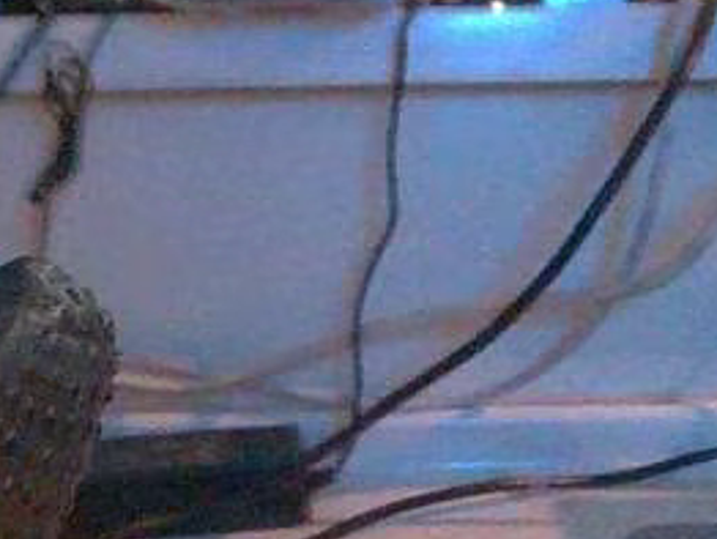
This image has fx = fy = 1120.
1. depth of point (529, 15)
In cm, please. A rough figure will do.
approx. 51 cm
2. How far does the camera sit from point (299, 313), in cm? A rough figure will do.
approx. 56 cm
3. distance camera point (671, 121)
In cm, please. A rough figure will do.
approx. 54 cm
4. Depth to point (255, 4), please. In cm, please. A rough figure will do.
approx. 49 cm
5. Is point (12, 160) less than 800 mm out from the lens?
yes
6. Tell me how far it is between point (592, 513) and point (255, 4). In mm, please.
approx. 286 mm
